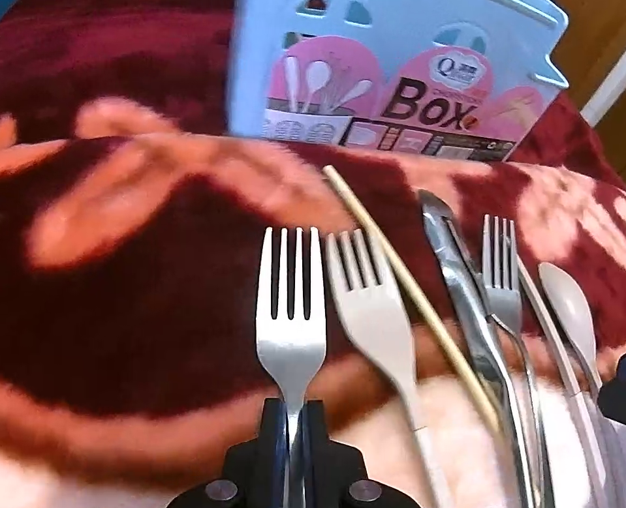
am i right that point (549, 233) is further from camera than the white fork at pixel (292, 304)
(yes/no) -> Yes.
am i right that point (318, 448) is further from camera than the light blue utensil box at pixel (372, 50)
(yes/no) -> No.
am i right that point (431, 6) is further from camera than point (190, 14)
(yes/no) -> No.
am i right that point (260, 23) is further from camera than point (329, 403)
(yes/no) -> Yes.
